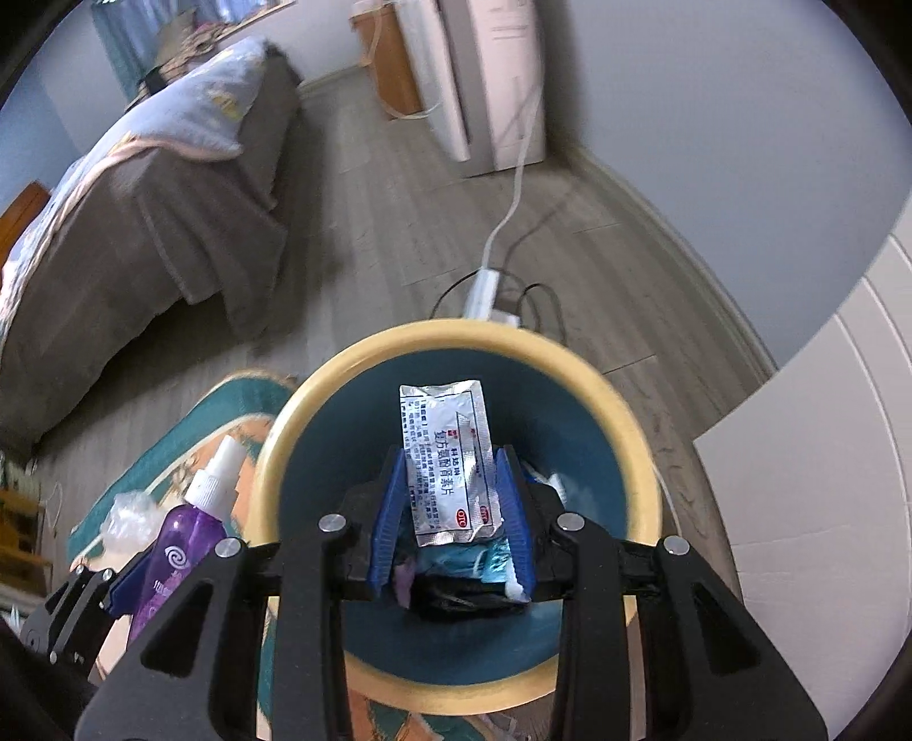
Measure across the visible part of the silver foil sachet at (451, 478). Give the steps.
Physical size ≈ 5.5 cm
Edge pixels: (439, 385), (461, 543)
Size in the image = √((461 − 439)² + (543 − 385)²) = 160 px
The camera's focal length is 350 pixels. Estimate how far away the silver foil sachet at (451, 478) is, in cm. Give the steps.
Depth = focal length × physical size ÷ size in the image = 350 × 5.5 ÷ 160 = 12.0 cm
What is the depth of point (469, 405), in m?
0.12
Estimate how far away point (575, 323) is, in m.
0.54
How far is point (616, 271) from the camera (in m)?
0.57
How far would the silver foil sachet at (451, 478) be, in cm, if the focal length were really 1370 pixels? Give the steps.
Depth = focal length × physical size ÷ size in the image = 1370 × 5.5 ÷ 160 = 47.1 cm
